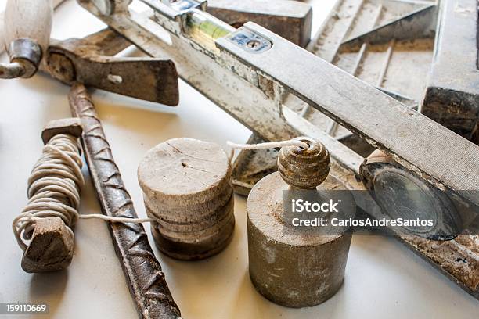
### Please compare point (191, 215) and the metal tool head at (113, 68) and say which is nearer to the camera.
point (191, 215)

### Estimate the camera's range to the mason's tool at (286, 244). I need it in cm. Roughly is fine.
34 cm

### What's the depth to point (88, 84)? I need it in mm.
483 mm

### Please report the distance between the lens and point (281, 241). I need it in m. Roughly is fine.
0.34 m

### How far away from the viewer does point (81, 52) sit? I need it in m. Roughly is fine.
0.47 m

